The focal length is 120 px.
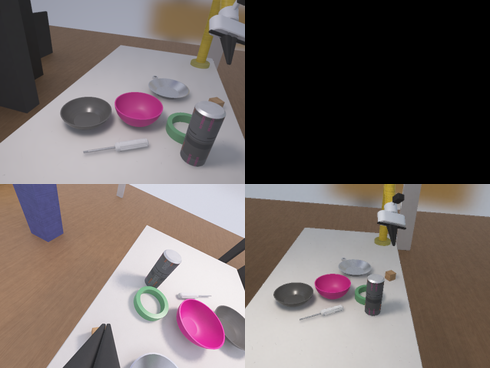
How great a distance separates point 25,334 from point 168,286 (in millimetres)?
1085

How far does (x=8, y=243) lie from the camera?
132.2 cm

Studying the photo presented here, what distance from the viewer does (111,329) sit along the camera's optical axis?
0.131 metres

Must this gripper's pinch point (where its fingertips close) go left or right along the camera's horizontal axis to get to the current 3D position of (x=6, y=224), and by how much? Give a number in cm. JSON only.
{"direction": "left", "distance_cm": 145.4}

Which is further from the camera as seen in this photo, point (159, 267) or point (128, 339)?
point (159, 267)

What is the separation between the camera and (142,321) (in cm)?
31.7

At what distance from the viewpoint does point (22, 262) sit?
123.3cm

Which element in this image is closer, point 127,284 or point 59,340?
point 127,284

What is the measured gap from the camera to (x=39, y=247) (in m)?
1.406

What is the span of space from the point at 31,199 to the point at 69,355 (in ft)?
4.860

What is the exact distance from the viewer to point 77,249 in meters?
1.550

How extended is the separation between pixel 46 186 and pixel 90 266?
0.877 meters

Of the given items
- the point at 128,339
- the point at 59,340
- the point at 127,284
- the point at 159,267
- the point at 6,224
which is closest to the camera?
the point at 128,339

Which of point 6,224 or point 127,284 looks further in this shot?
point 6,224

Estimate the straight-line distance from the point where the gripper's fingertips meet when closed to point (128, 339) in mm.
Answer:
162

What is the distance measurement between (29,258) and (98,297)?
1.371m

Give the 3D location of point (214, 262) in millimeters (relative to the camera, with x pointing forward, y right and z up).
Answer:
(609, 477, 68)

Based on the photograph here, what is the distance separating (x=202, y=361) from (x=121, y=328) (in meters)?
0.220

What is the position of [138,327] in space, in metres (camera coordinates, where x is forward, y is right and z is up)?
(0.304, 0.040, -0.134)

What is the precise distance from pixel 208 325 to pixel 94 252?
1.482 m

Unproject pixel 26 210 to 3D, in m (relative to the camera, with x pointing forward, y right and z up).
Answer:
(1.264, -1.042, 0.707)

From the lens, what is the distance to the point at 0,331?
85.6cm

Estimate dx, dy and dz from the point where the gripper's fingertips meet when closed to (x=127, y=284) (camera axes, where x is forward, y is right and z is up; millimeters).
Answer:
(228, 38, 34)

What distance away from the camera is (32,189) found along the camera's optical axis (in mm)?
1051

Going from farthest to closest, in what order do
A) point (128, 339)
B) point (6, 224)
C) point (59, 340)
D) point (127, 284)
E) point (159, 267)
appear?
point (6, 224)
point (59, 340)
point (127, 284)
point (159, 267)
point (128, 339)

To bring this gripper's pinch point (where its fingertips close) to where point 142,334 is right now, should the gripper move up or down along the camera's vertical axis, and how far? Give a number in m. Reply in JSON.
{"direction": "down", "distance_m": 0.084}

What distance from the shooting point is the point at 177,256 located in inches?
12.15
